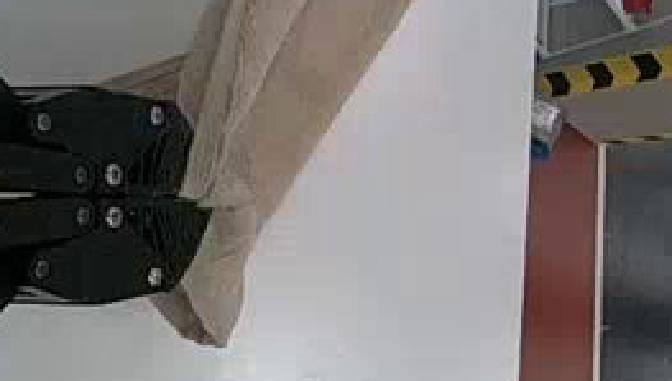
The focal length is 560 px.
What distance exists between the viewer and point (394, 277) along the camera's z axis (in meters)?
0.477

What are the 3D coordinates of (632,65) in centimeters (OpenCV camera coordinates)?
(121.0, -51.3, 214.4)

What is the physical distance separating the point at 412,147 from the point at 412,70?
0.073 meters

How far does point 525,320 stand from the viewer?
225.8 cm

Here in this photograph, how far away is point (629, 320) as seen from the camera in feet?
10.476

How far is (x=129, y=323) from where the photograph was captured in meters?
0.319

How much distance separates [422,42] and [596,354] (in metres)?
2.781

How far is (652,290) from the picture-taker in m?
3.580

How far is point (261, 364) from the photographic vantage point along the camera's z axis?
0.377 meters

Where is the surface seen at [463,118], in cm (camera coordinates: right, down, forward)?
(13.4, -7.4, 56.8)

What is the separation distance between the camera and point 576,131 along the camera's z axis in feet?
9.221

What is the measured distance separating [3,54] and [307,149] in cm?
19.2

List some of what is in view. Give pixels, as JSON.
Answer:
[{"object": "towel", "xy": [295, 52]}]

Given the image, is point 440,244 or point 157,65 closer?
point 157,65

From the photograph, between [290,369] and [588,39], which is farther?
[588,39]

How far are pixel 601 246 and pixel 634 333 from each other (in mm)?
744

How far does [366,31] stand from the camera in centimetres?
45.7

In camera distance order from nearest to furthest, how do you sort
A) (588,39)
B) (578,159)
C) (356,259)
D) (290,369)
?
(290,369) < (356,259) < (588,39) < (578,159)
